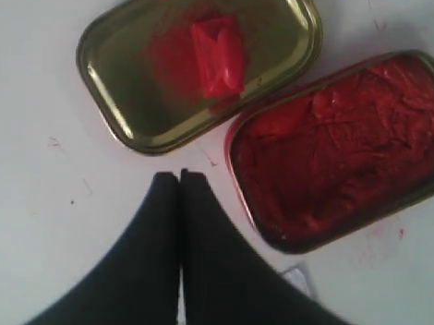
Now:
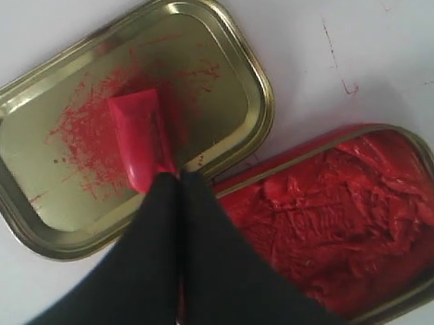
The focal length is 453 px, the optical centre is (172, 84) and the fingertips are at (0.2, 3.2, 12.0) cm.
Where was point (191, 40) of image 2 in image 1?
out of view
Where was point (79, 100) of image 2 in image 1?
[164, 27]
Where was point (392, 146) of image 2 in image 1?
[413, 69]
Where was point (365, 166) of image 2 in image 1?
[391, 87]
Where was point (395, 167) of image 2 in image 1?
[415, 87]
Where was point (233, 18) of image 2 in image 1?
out of view
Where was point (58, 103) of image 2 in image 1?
[146, 29]
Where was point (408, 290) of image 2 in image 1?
[421, 187]
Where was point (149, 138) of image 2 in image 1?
[225, 58]
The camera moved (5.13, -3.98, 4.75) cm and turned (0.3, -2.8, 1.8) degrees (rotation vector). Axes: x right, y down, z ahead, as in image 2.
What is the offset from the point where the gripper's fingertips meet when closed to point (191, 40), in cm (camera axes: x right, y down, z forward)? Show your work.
In image 1: out of view, so can't triangulate
Depth ≈ 21.9 cm
Right of the camera = (x − centre x) × depth ÷ focal length = (191 − 172) × 21.9 ÷ 453 = 0.9 cm
Down from the camera = (y − centre y) × depth ÷ focal length = (40 − 84) × 21.9 ÷ 453 = -2.1 cm
Offset = (right, down, depth) − fingertips = (0.9, -2.1, 21.9) − (0.2, 3.2, 12.0) = (0.7, -5.3, 9.9) cm
Would the fingertips close on that exact spot? no
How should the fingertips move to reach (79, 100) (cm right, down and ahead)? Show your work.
In image 1: (164, 27)
Lens distortion: small
With the camera's turn undone = (164, 27) rotated by (-0.3, 2.8, -1.8) degrees = (184, 29)
Shift in x = 184 − 79 = 105 px
Pixels from centre = 184 − 172 = 12 px
Depth = (focal length × move right − pixels from centre × move ahead) ÷ shift = (453 × 5.13 − 12 × 4.75) ÷ 105 = (2323.89 − 57) ÷ 105 = 2266.89 ÷ 105 = 21.6 cm
Right of the camera = (x − centre x) × depth ÷ focal length = (79 − 172) × 21.6 ÷ 453 = -4.4 cm
Down from the camera = (y − centre y) × depth ÷ focal length = (100 − 84) × 21.6 ÷ 453 = 0.8 cm
Offset = (right, down, depth) − fingertips = (-4.4, 0.8, 21.6) − (0.2, 3.2, 12.0) = (-4.6, -2.4, 9.6) cm
Would the fingertips close on that exact spot? no
